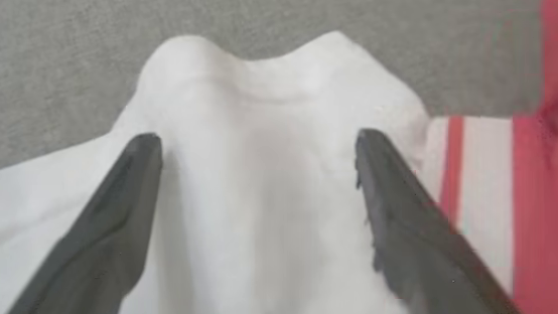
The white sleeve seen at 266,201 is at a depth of 10.7cm.
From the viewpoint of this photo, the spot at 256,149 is 11.3cm away.
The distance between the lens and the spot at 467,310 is 6.9cm.
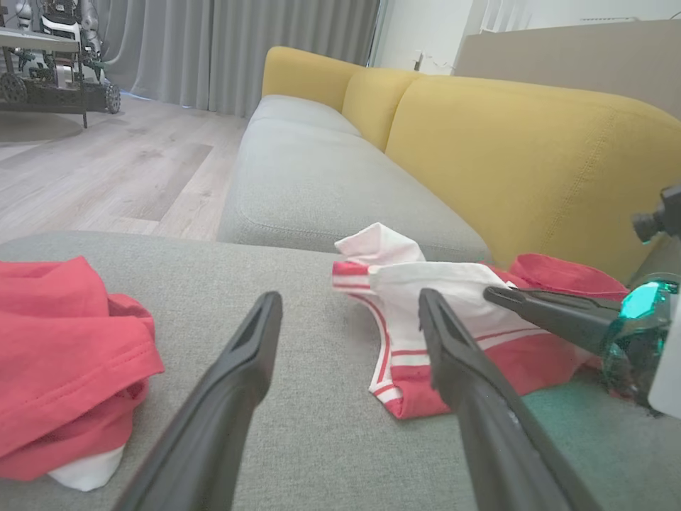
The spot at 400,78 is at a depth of 163.8cm.
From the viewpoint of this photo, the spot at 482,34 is 154.4cm away.
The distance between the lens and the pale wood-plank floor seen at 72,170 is 143.7cm.
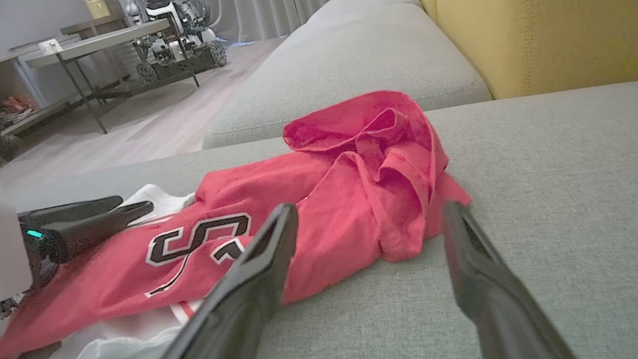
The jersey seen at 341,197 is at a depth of 25.8cm.
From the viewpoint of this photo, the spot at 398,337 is 18.9cm away.
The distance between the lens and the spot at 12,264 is 22.2cm.
